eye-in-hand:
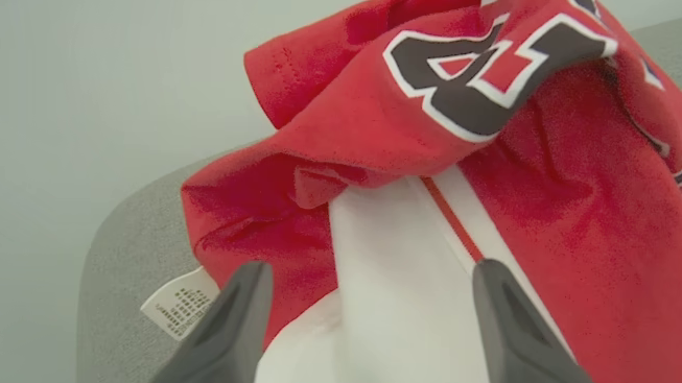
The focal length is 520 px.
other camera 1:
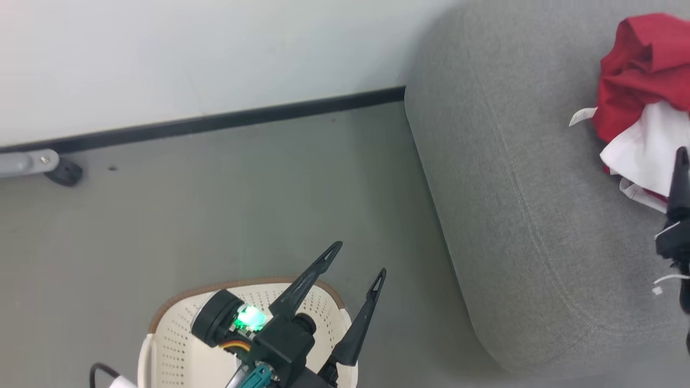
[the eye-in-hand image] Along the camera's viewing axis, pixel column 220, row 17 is 467 millimeters out.
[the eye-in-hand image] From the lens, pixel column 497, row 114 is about 108 millimeters away.
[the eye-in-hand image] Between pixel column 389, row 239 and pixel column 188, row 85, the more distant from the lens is pixel column 188, row 85.
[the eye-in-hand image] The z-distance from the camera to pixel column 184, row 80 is 486 millimeters.
